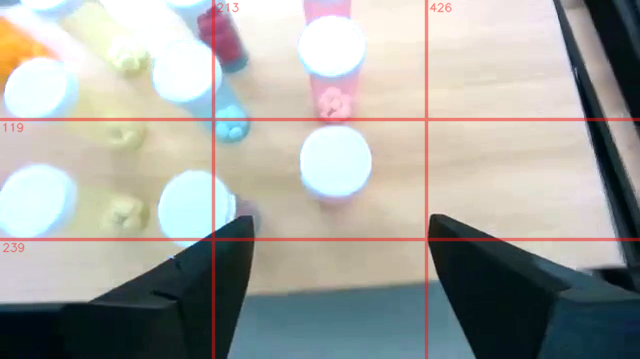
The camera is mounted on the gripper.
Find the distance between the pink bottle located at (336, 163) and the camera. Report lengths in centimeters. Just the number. 13.4
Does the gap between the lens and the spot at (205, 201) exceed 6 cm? yes
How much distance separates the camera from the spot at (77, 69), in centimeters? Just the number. 20.7
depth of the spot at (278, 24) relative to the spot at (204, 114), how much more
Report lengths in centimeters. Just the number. 5.4
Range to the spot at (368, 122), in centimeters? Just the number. 18.9
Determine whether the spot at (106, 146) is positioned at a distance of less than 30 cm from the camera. yes
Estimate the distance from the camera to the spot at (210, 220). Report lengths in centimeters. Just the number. 11.9
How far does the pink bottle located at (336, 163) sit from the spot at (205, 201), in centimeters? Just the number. 5.3
